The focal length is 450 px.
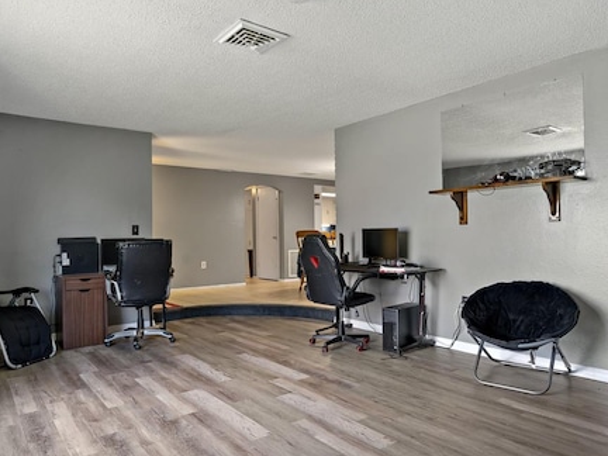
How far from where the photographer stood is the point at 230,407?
9.46ft

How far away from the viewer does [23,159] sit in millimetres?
4937

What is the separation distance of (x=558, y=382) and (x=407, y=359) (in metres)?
1.18

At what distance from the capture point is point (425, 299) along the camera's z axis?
4.54 metres

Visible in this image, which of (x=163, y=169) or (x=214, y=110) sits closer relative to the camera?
(x=214, y=110)

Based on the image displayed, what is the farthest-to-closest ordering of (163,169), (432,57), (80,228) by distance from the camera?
1. (163,169)
2. (80,228)
3. (432,57)

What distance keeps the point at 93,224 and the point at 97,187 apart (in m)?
0.43

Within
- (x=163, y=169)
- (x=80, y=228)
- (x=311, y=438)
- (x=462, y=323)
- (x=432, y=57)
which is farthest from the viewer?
(x=163, y=169)

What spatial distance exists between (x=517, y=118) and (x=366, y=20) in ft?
5.64

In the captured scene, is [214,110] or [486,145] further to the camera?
[214,110]

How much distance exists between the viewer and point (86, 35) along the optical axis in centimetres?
303

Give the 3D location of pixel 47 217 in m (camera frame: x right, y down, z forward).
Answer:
(-2.80, -0.11, 5.05)

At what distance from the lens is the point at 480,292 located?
3736mm

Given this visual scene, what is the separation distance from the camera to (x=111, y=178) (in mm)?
5474

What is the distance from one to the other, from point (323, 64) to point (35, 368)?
348cm

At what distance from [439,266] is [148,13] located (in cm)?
328

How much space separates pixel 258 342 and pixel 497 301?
2358 millimetres

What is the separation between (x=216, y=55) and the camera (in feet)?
11.0

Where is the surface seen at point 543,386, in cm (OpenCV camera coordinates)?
(171, 113, 315)

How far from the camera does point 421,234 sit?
15.2 ft

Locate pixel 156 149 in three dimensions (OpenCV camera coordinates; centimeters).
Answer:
(-217, -115, 681)

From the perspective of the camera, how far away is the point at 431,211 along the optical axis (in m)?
4.54
